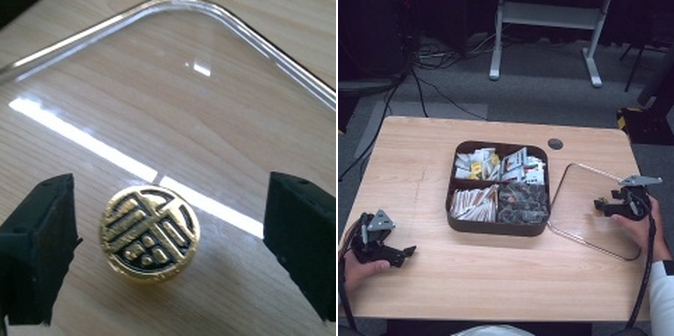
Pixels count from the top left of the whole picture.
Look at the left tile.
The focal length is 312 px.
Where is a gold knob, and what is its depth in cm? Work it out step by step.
Location: (149, 232)
Opposite edges: (101, 233), (199, 233)
Apparent size = 199 - 101 = 98 px
Real size ≈ 3.3 cm
Depth = focal length × real size / apparent size = 312 × 3.3 / 98 = 10.5 cm
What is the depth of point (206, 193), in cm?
14.1
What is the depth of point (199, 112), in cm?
16.3
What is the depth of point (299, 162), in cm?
14.8
